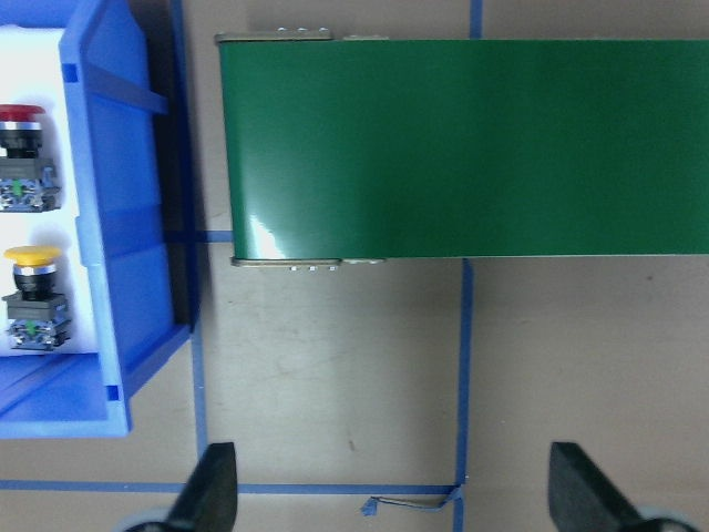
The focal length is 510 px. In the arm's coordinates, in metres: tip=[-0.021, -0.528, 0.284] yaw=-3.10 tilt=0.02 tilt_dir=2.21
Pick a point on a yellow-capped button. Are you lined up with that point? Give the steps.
Yellow-capped button: pixel (28, 255)
Spot straight below the gripper: (369, 289)
Gap right in the image ≈ -0.257 m
Gap up in the image ≈ 0.044 m
Image right, in the arm's axes = (cos(yaw), sin(yaw)) = (cos(-3.10), sin(-3.10)) = (-0.999, -0.042)
Image up, in the arm's axes = (-sin(yaw), cos(yaw)) = (0.042, -0.999)
Move = gap right · image right + gap up · image up = -0.257 · (-0.999, -0.042) + 0.044 · (0.042, -0.999) = (0.259, -0.033) m
Goal = tip + move = (-0.021, -0.528) + (0.259, -0.033) = (0.238, -0.561) m
Distance to move = √(0.259² + (-0.033)²) = 0.261 m
Lined up (within 0.02 m)? 0.261 ≥ 0.02, so no
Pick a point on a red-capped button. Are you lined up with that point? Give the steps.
Red-capped button: pixel (11, 111)
Spot straight below the gripper: (369, 289)
Gap right in the image ≈ -0.251 m
Gap up in the image ≈ 0.147 m
Image right, in the arm's axes = (cos(yaw), sin(yaw)) = (cos(-3.10), sin(-3.10)) = (-0.999, -0.042)
Image up, in the arm's axes = (-sin(yaw), cos(yaw)) = (0.042, -0.999)
Move = gap right · image right + gap up · image up = -0.251 · (-0.999, -0.042) + 0.147 · (0.042, -0.999) = (0.257, -0.136) m
Goal = tip + move = (-0.021, -0.528) + (0.257, -0.136) = (0.236, -0.664) m
Distance to move = √(0.257² + (-0.136)²) = 0.291 m
Lined up (within 0.02 m)? 0.291 ≥ 0.02, so no
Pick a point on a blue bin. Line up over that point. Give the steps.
Blue bin: pixel (55, 396)
Spot straight below the gripper: (369, 289)
Gap right in the image ≈ -0.223 m
Gap up in the image ≈ -0.052 m
Image right, in the arm's axes = (cos(yaw), sin(yaw)) = (cos(-3.10), sin(-3.10)) = (-0.999, -0.042)
Image up, in the arm's axes = (-sin(yaw), cos(yaw)) = (0.042, -0.999)
Move = gap right · image right + gap up · image up = -0.223 · (-0.999, -0.042) + (-0.052) · (0.042, -0.999) = (0.221, 0.061) m
Goal = tip + move = (-0.021, -0.528) + (0.221, 0.061) = (0.200, -0.467) m
Distance to move = √(0.221² + 0.061²) = 0.229 m
Lined up to begin with (within 0.02 m)? 0.229 ≥ 0.02, so no
